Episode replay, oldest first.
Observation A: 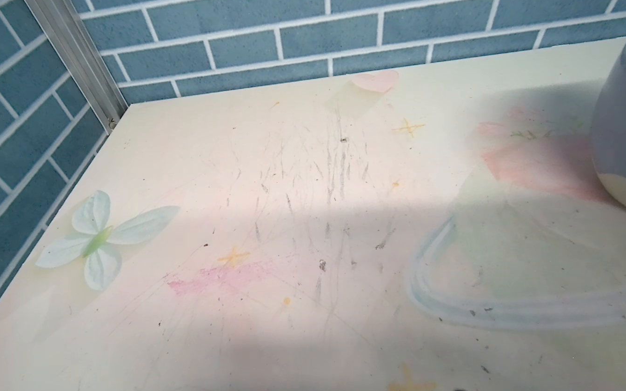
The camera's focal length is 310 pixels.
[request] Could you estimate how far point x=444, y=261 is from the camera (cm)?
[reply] 20.7
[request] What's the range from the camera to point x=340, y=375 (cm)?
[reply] 16.3
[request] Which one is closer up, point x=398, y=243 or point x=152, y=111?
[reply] point x=398, y=243
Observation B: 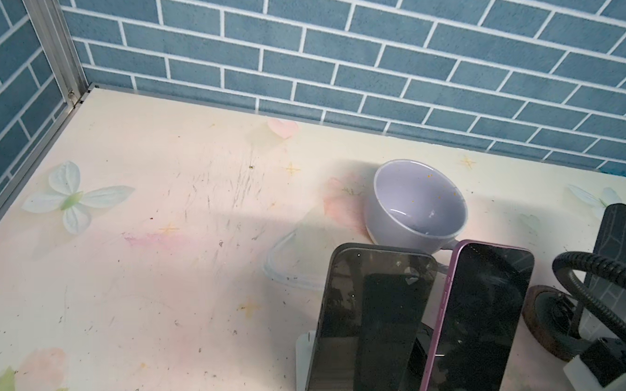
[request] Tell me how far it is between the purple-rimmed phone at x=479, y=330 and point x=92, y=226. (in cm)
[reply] 42.1
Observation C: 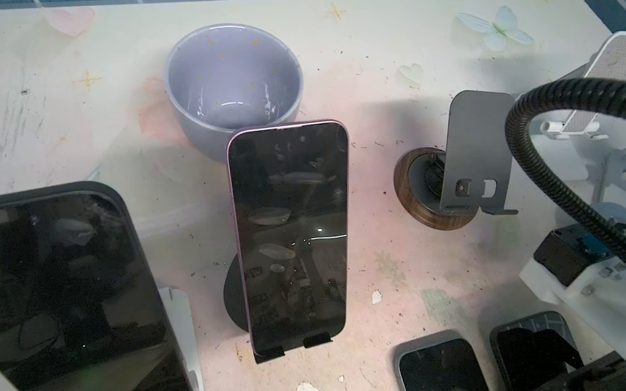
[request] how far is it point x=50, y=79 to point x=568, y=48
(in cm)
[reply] 70.5
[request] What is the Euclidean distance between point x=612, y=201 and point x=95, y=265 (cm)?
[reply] 51.0
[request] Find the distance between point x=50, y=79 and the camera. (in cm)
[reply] 33.0
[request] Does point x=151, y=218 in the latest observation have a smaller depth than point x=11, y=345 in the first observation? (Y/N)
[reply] N
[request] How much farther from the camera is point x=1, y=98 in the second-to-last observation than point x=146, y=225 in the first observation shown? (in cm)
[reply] 13.9
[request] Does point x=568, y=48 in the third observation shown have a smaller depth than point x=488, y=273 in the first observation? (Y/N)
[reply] N
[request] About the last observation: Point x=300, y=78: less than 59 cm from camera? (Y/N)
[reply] Y
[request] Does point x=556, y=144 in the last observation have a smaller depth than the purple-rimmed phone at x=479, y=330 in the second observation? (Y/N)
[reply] N
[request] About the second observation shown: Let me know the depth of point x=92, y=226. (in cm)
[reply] 35.4
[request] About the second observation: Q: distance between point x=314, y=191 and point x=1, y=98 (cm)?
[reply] 43.8
